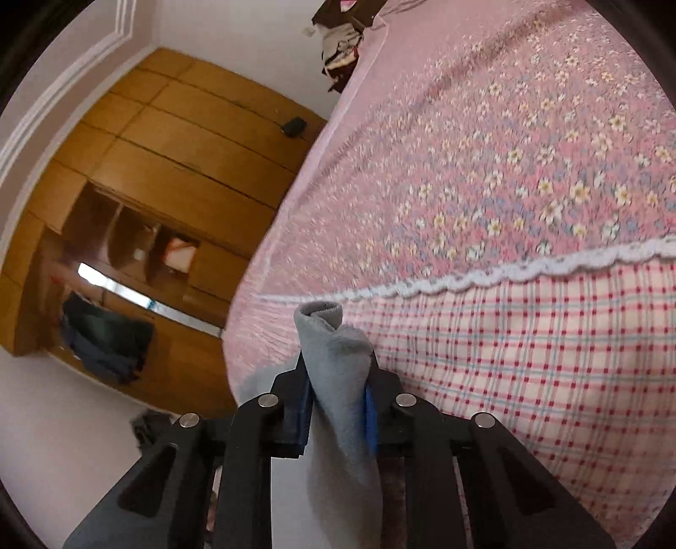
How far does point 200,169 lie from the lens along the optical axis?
166.0 cm

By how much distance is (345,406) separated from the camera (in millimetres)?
86

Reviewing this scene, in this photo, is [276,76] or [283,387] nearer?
[283,387]

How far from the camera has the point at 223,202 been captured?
1.75 meters

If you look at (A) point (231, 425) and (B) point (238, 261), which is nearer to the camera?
(A) point (231, 425)

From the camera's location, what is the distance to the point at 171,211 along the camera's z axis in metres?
1.54

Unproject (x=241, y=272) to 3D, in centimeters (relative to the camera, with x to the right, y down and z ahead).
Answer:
(-72.7, -8.7, 189.3)

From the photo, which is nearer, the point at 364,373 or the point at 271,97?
the point at 364,373

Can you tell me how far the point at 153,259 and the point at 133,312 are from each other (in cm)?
47.0

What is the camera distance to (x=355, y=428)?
0.08 metres

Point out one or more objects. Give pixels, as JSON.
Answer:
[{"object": "pants", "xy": [338, 363]}]

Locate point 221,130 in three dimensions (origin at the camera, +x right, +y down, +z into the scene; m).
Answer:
(-0.966, -1.288, 1.740)

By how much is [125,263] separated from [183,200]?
765 mm

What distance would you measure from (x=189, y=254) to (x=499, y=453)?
201.0 centimetres

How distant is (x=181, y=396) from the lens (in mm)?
1708

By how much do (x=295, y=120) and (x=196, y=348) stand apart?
2.14m

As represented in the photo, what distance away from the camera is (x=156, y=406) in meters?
1.56

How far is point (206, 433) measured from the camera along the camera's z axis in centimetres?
6.5
